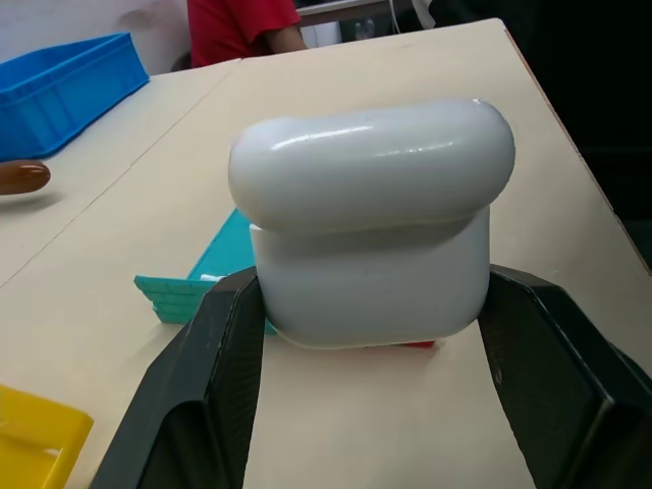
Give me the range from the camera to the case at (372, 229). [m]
~0.077 m

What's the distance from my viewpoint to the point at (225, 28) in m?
~0.948 m

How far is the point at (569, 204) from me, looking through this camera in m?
~0.239 m

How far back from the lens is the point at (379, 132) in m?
~0.070 m

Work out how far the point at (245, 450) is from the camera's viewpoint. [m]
~0.072 m

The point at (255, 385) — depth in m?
~0.081 m

